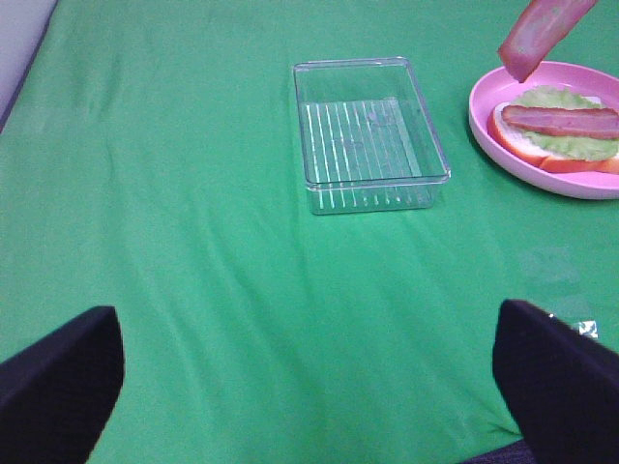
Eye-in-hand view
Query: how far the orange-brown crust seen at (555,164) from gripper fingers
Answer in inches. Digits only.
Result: 17.5
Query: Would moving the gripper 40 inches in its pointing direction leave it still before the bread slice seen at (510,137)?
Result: No.
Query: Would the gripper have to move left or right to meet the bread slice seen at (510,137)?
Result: right
